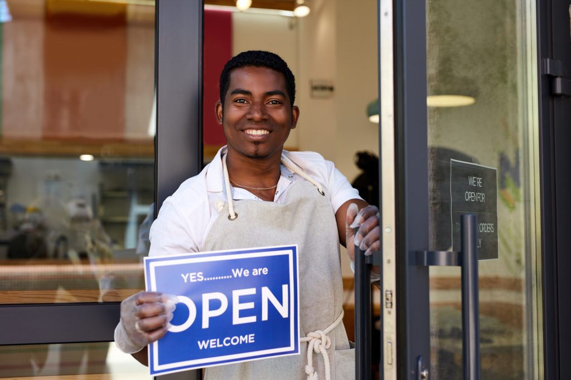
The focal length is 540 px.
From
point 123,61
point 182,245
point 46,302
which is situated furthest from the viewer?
point 123,61

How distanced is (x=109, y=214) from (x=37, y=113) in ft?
3.58

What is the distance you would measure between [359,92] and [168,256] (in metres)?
4.65

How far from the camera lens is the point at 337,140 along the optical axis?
534 cm

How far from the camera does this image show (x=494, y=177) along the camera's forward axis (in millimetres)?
1313

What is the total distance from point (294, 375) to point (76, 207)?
4.05 meters

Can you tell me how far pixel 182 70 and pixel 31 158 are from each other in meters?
4.04

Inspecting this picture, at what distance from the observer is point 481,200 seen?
1.24 metres

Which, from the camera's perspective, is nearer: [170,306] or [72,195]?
[170,306]

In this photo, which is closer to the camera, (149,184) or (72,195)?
(149,184)

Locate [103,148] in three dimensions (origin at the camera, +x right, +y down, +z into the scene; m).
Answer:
(-1.58, -0.36, 4.71)

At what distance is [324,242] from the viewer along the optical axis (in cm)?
130

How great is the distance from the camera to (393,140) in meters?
0.96

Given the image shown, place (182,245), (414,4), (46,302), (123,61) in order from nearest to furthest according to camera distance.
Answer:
(414,4)
(182,245)
(46,302)
(123,61)

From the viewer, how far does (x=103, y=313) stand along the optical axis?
4.41 feet

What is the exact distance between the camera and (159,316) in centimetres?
103

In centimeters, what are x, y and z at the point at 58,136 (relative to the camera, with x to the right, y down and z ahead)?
(-198, -46, 473)

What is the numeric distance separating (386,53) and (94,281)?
1.49 meters

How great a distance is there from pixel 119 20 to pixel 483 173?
13.3 feet

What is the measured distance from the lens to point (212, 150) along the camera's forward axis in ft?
15.2

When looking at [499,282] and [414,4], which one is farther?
[499,282]

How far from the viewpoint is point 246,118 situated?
1265 millimetres

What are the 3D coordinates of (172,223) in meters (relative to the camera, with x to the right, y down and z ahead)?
(-0.25, 0.07, 1.19)
